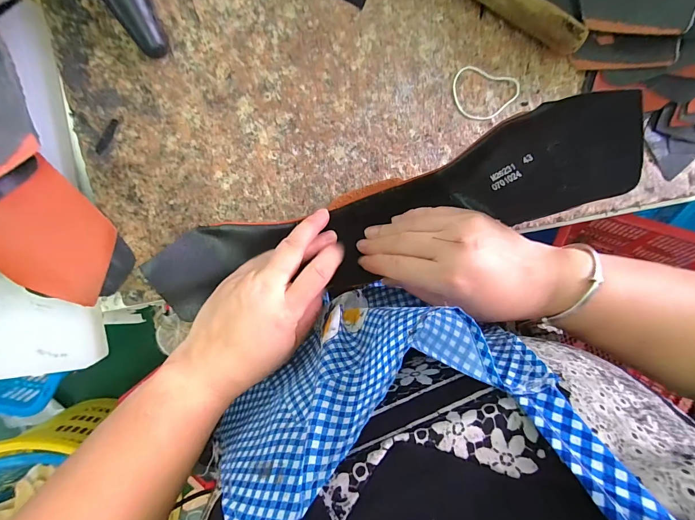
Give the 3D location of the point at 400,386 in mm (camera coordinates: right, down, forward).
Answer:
(32, 76, 201)

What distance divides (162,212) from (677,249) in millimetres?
840

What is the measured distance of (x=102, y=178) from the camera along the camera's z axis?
0.886 feet

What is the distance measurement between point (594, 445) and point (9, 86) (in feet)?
1.337

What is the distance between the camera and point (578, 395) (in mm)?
170

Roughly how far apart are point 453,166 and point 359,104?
0.318ft

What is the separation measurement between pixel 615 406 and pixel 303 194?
247 millimetres

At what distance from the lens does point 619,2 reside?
0.835 ft

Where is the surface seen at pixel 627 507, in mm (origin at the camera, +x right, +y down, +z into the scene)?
(106, 94, 126)

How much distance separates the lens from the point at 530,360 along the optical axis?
188mm

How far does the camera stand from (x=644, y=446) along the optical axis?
0.488 ft

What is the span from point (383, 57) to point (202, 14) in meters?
0.147

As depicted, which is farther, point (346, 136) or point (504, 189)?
point (346, 136)

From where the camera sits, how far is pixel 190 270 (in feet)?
0.869

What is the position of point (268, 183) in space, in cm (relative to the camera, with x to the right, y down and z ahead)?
(-6.7, -6.5, 28.4)

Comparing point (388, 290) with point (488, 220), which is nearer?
point (488, 220)

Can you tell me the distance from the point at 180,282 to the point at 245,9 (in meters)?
0.223

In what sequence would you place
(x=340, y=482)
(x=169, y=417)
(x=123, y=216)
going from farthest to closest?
(x=123, y=216)
(x=169, y=417)
(x=340, y=482)

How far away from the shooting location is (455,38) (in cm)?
28.6

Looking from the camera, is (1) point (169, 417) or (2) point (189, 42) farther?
(2) point (189, 42)

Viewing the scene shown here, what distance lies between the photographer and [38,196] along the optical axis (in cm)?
25.0

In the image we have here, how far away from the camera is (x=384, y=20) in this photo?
0.278m

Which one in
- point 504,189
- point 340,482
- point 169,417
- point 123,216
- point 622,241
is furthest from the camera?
point 622,241
